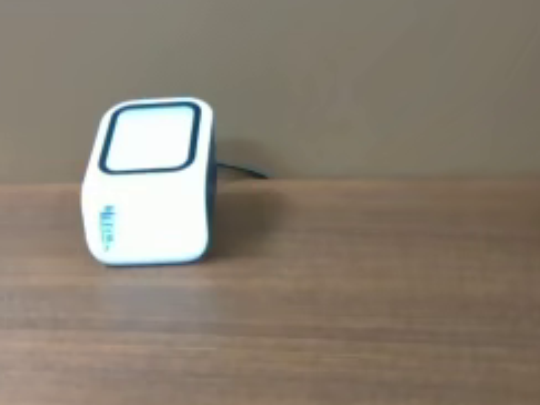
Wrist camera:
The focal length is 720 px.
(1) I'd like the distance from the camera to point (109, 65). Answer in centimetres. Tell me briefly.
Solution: The distance between the lens and point (109, 65) is 61.5 cm.
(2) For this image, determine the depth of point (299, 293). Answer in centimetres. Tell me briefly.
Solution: The camera sees point (299, 293) at a depth of 47.2 cm.
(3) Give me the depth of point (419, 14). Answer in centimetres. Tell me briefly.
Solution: From the lens, point (419, 14) is about 55.6 cm away.
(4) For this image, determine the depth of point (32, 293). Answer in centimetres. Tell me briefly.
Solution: The depth of point (32, 293) is 49.7 cm.
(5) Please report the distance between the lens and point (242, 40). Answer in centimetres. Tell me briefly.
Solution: Point (242, 40) sits 58.7 cm from the camera.
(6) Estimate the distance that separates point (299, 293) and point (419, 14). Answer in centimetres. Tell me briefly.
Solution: Taking depth into account, point (299, 293) and point (419, 14) are 24.2 cm apart.
